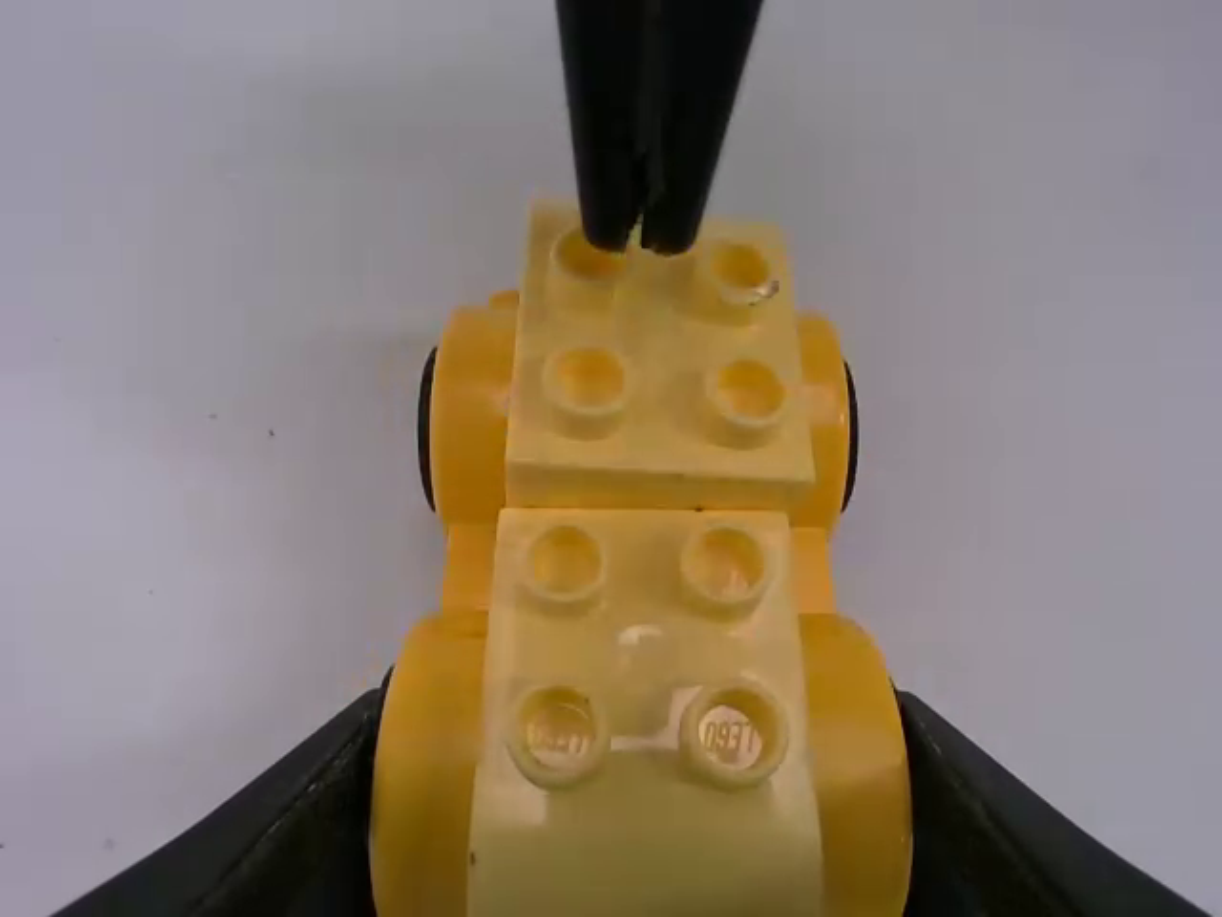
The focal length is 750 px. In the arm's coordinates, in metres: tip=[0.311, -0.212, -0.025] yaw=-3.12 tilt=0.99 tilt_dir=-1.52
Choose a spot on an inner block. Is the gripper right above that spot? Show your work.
Inner block: pixel (648, 640)
Going straight down, the gripper lands at: (631, 736)
Offset right in the image ≈ 0.003 m
Offset up in the image ≈ 0.004 m
Image right, in the arm's axes = (cos(yaw), sin(yaw)) = (cos(-3.12), sin(-3.12)) = (-1.000, -0.022)
Image up, in the arm's axes = (-sin(yaw), cos(yaw)) = (0.022, -1.000)
Move = offset right × image right + offset up × image up = 0.003 × (-1.000, -0.022) + 0.004 × (0.022, -1.000) = (-0.003, -0.004) m
New position = tip + move = (0.311, -0.212) + (-0.003, -0.004) = (0.308, -0.216) m
Length of the move = √((-0.003)² + (-0.004)²) = 0.005 m
Lined up (within 0.02 m)? 0.005 < 0.02, so yes
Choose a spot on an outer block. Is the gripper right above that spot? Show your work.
Outer block: pixel (659, 365)
Going straight down, the gripper lands at: (631, 736)
Offset right in the image ≈ 0.005 m
Offset up in the image ≈ 0.034 m
Image right, in the arm's axes = (cos(yaw), sin(yaw)) = (cos(-3.12), sin(-3.12)) = (-1.000, -0.022)
Image up, in the arm's axes = (-sin(yaw), cos(yaw)) = (0.022, -1.000)
Move = offset right × image right + offset up × image up = 0.005 × (-1.000, -0.022) + 0.034 × (0.022, -1.000) = (-0.004, -0.034) m
New position = tip + move = (0.311, -0.212) + (-0.004, -0.034) = (0.307, -0.246) m
Length of the move = √((-0.004)² + (-0.034)²) = 0.034 m
Lined up (within 0.02 m)? 0.034 ≥ 0.02, so no
